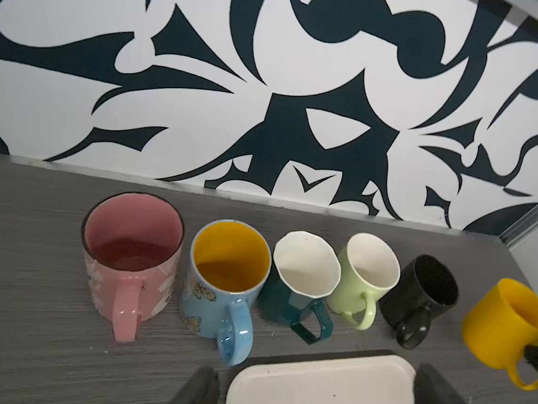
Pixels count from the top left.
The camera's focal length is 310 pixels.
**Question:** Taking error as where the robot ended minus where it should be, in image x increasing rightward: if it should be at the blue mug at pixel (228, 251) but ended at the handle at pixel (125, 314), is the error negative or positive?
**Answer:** Negative

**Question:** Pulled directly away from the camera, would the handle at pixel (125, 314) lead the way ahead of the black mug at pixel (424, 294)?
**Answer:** No

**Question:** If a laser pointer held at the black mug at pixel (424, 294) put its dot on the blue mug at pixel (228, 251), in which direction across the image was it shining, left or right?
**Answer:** Left

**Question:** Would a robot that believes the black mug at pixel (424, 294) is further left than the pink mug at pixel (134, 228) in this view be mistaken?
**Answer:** Yes

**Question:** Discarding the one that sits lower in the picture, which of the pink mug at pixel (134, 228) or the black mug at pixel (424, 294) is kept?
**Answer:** The pink mug

